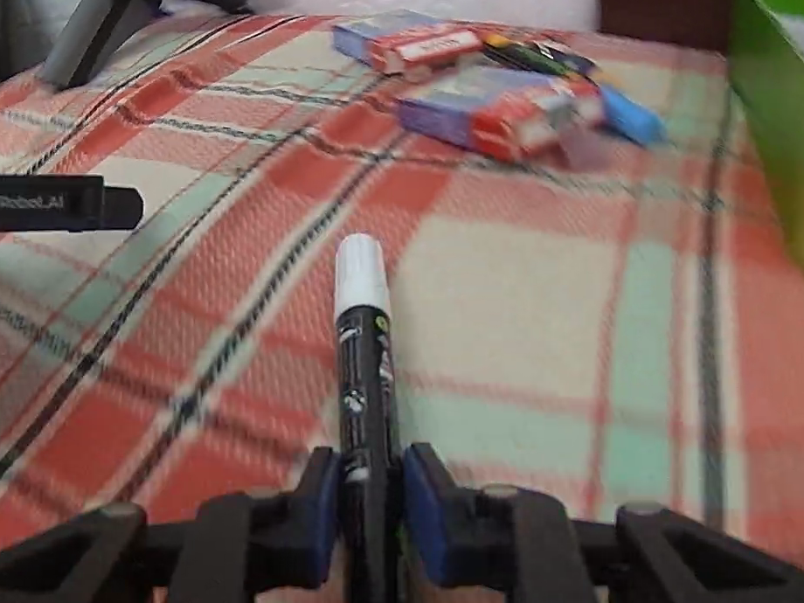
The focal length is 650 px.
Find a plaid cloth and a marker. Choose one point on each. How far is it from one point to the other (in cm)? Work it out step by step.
Plaid cloth: at (613, 336), depth ≈ 19.3 cm
Marker: at (370, 498), depth ≈ 13.0 cm
Difference across the image ≈ 8.0 cm
Depth difference = 19.3 - 13.0 = 6.3 cm
Distance = √(difference across the image² + depth difference²) = √(8.0² + 6.3²) = 10.2 cm
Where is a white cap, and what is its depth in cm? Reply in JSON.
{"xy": [360, 273], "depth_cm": 20.3}
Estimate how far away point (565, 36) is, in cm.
41.9
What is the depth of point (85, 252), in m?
0.265
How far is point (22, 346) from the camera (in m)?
0.223
